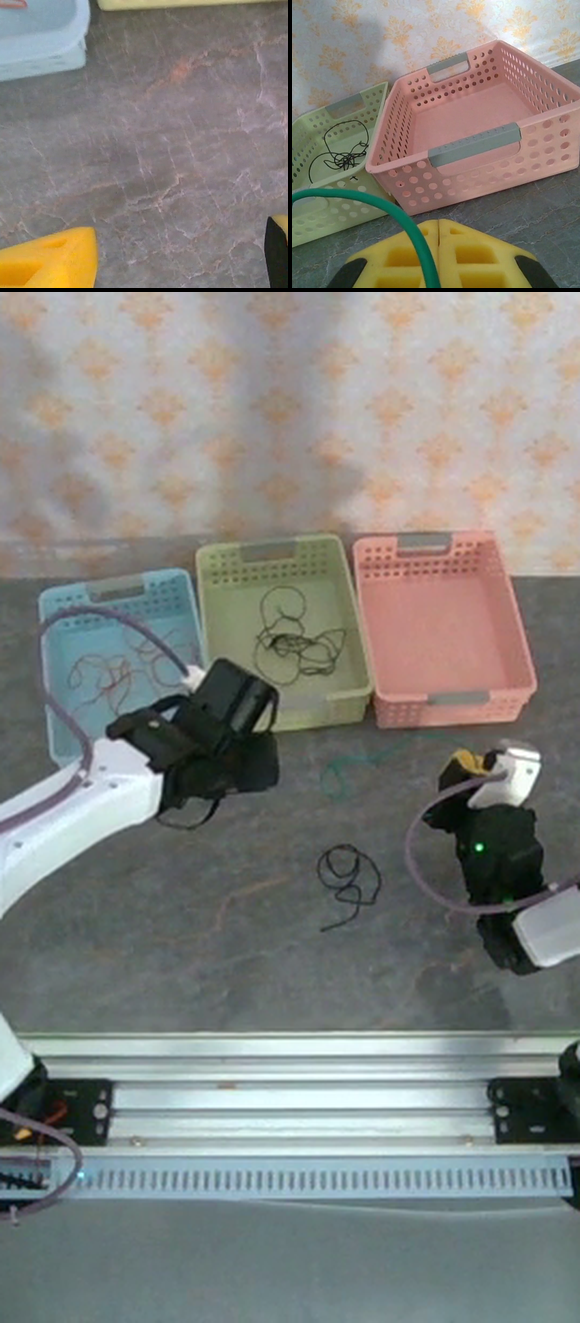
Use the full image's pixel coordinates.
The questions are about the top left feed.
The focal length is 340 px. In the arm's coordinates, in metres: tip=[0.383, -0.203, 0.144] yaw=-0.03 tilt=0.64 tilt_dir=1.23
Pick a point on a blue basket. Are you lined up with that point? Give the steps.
Blue basket: pixel (78, 16)
Where the gripper would land if it went straight down: (138, 193)
Offset right in the picture ≈ -0.034 m
Offset up in the picture ≈ 0.082 m
Picture right, in the arm's axes = (cos(yaw), sin(yaw)) = (cos(-0.03), sin(-0.03)) = (1.000, -0.030)
Picture up, in the arm's axes = (-sin(yaw), cos(yaw)) = (0.030, 1.000)
Move = offset right × picture right + offset up × picture up = -0.034 × (1.000, -0.030) + 0.082 × (0.030, 1.000) = (-0.032, 0.083) m
New position = tip + move = (0.383, -0.203) + (-0.032, 0.083) = (0.351, -0.120) m
Distance to move = √((-0.032)² + 0.083²) = 0.089 m
Lined up (within 0.02 m)? 0.089 ≥ 0.02, so no
